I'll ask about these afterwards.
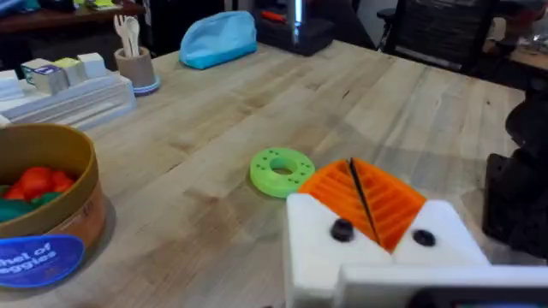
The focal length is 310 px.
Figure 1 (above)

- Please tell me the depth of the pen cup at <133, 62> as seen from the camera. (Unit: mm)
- about 544 millimetres
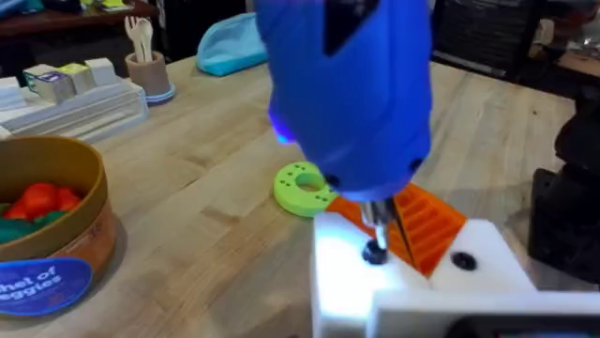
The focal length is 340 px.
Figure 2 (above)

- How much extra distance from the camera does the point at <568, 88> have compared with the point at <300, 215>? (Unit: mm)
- about 1190 millimetres
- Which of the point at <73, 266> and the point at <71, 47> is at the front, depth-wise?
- the point at <73, 266>
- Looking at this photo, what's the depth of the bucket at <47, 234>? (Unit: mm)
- about 231 millimetres
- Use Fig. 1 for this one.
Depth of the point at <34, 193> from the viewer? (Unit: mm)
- about 287 millimetres
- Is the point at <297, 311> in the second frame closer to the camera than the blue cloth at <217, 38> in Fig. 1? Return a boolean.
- true
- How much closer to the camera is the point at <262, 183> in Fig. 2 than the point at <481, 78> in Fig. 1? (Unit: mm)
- 1217 millimetres
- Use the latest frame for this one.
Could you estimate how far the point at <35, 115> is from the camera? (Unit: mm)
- about 425 millimetres
